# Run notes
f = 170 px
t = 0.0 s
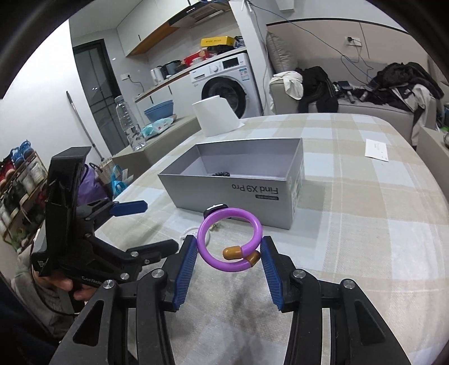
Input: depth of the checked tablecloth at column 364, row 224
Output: 0.15 meters
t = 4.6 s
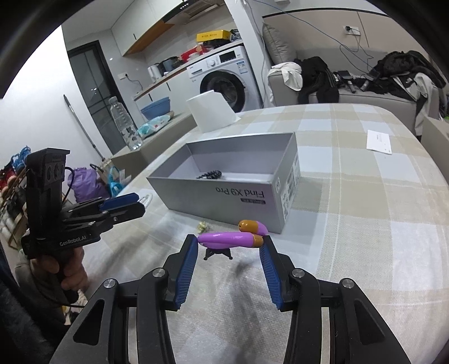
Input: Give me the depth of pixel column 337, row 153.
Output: 0.23 meters
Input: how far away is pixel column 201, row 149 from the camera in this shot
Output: 0.27 meters
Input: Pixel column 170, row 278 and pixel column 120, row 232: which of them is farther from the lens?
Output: pixel column 120, row 232
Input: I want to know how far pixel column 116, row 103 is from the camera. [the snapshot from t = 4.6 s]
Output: 0.45 meters
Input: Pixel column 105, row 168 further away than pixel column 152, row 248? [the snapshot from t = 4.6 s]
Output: yes
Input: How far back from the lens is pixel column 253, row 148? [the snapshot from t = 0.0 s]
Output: 0.25 meters
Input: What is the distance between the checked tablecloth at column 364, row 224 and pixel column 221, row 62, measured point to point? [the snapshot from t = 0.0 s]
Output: 1.58 meters
